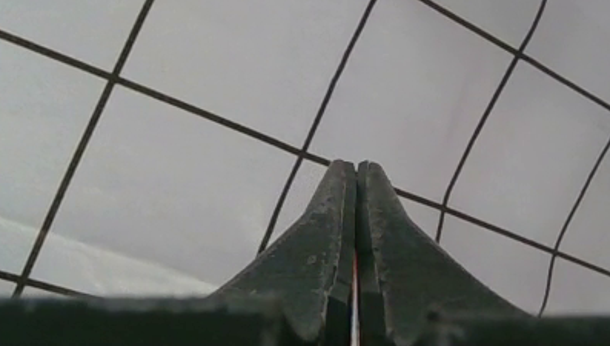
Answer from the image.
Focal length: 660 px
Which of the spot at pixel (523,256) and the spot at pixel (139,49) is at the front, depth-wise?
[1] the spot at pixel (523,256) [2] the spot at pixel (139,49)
[2] the spot at pixel (139,49)

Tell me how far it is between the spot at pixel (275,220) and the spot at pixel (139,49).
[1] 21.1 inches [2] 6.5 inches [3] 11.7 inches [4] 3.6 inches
[4] 3.6 inches

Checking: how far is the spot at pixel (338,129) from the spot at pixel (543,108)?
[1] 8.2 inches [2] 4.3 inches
[2] 4.3 inches

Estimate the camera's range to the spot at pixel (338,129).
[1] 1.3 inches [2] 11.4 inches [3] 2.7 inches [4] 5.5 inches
[2] 11.4 inches

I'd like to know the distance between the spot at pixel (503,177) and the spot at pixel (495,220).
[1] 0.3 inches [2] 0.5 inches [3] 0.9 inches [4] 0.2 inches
[3] 0.9 inches

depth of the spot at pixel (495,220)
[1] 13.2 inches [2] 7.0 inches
[1] 13.2 inches

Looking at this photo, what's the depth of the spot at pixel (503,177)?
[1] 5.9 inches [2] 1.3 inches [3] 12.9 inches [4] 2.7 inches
[3] 12.9 inches

